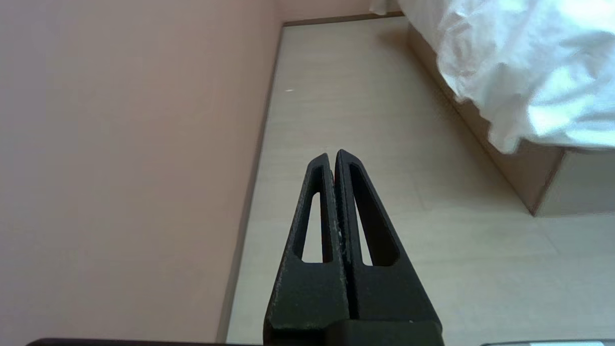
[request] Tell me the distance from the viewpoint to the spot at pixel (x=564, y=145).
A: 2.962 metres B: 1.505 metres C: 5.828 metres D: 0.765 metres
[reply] D
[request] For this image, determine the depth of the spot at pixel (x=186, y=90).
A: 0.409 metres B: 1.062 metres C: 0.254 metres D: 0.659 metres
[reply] D
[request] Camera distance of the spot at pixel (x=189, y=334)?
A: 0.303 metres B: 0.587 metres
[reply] B
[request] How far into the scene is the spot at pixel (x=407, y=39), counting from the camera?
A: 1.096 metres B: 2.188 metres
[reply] B
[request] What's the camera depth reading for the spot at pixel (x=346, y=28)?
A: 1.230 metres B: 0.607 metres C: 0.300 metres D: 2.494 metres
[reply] D
